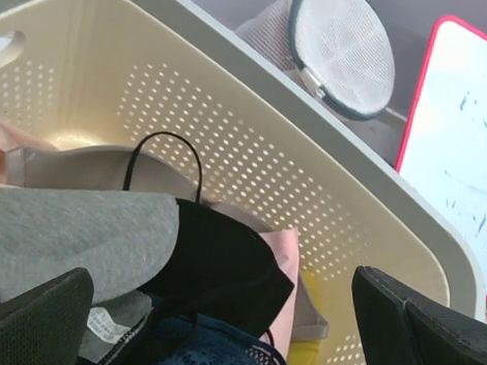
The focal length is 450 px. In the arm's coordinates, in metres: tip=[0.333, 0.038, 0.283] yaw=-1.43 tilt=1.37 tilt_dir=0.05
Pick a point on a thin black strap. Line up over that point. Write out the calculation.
Thin black strap: pixel (131, 167)
Where the gripper would land: (137, 345)
Offset right in the picture ≈ -0.009 m
Offset up in the picture ≈ 0.146 m
Picture right, in the arm's axes = (cos(yaw), sin(yaw)) = (cos(-1.43), sin(-1.43)) = (0.140, -0.990)
Picture up, in the arm's axes = (-sin(yaw), cos(yaw)) = (0.990, 0.140)
Move = offset right × picture right + offset up × picture up = -0.009 × (0.140, -0.990) + 0.146 × (0.990, 0.140) = (0.143, 0.029) m
Goal = tip + move = (0.333, 0.038) + (0.143, 0.029) = (0.476, 0.067) m
Distance to move = √(0.143² + 0.029²) = 0.146 m
Lined up before moving (within 0.02 m)? 0.146 ≥ 0.02, so no
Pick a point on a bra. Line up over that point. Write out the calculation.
Bra: pixel (59, 230)
Where the gripper would land: (137, 345)
Offset right in the picture ≈ -0.051 m
Offset up in the picture ≈ 0.056 m
Picture right, in the arm's axes = (cos(yaw), sin(yaw)) = (cos(-1.43), sin(-1.43)) = (0.140, -0.990)
Picture up, in the arm's axes = (-sin(yaw), cos(yaw)) = (0.990, 0.140)
Move = offset right × picture right + offset up × picture up = -0.051 × (0.140, -0.990) + 0.056 × (0.990, 0.140) = (0.048, 0.058) m
Goal = tip + move = (0.333, 0.038) + (0.048, 0.058) = (0.381, 0.096) m
Distance to move = √(0.048² + 0.058²) = 0.075 m
Lined up before moving (within 0.02 m)? 0.075 ≥ 0.02, so no
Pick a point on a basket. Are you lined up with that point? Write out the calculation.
Basket: pixel (246, 133)
Where the gripper would land: (137, 345)
Offset right in the picture ≈ 0.070 m
Offset up in the picture ≈ 0.173 m
Picture right, in the arm's axes = (cos(yaw), sin(yaw)) = (cos(-1.43), sin(-1.43)) = (0.140, -0.990)
Picture up, in the arm's axes = (-sin(yaw), cos(yaw)) = (0.990, 0.140)
Move = offset right × picture right + offset up × picture up = 0.070 × (0.140, -0.990) + 0.173 × (0.990, 0.140) = (0.181, -0.045) m
Goal = tip + move = (0.333, 0.038) + (0.181, -0.045) = (0.514, -0.007) m
Distance to move = √(0.181² + (-0.045)²) = 0.187 m
Lined up (within 0.02 m)? 0.187 ≥ 0.02, so no
